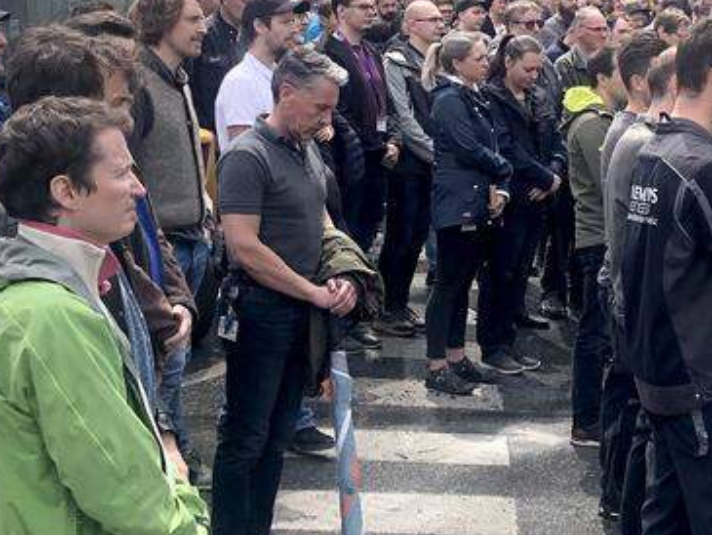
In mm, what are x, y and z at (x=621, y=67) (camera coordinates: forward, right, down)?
(7775, 1289, -975)

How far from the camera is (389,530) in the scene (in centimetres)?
696

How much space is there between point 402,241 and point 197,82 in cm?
175

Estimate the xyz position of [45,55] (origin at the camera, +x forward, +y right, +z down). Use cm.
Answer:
(479, -88, -61)

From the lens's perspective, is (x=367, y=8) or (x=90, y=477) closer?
(x=90, y=477)

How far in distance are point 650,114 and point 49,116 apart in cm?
287

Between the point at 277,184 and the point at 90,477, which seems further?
the point at 277,184

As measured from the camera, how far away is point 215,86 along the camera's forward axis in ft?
36.2

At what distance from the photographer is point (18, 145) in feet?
11.8

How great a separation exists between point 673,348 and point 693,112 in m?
0.78

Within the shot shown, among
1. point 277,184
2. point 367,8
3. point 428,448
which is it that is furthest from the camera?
point 367,8

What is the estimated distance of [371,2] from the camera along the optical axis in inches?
400

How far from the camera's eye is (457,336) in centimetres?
933

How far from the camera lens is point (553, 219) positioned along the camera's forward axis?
36.4 ft

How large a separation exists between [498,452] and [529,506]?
2.79 feet

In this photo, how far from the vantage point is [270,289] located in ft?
19.0

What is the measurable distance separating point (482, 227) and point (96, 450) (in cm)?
604

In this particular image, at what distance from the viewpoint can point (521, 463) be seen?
312 inches

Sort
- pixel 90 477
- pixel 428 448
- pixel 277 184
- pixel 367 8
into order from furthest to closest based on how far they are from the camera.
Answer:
1. pixel 367 8
2. pixel 428 448
3. pixel 277 184
4. pixel 90 477

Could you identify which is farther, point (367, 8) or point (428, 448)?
point (367, 8)

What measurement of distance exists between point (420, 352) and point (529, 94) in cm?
175

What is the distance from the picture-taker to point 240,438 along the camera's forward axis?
5.82 metres

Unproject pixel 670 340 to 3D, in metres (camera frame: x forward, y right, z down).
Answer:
(5.00, 0.98, 0.23)
